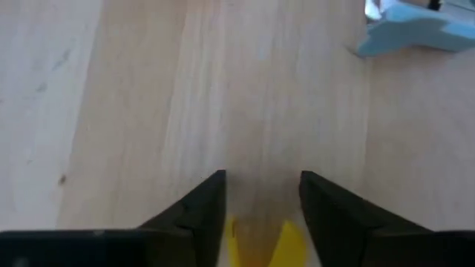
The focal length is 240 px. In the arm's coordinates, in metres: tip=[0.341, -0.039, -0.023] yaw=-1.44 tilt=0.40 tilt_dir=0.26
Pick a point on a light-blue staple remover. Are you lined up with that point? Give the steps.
Light-blue staple remover: pixel (408, 33)
Going straight down, the gripper lands at: (261, 176)
Offset right in the image ≈ 0.059 m
Offset up in the image ≈ 0.059 m
Image right, in the arm's axes = (cos(yaw), sin(yaw)) = (cos(-1.44), sin(-1.44)) = (0.130, -0.991)
Image up, in the arm's axes = (-sin(yaw), cos(yaw)) = (0.991, 0.130)
Move = offset right × image right + offset up × image up = 0.059 × (0.130, -0.991) + 0.059 × (0.991, 0.130) = (0.066, -0.051) m
Target = tip + move = (0.341, -0.039) + (0.066, -0.051) = (0.407, -0.090) m
Distance to move = √(0.066² + (-0.051)²) = 0.083 m
Lined up (within 0.02 m)? 0.083 ≥ 0.02, so no
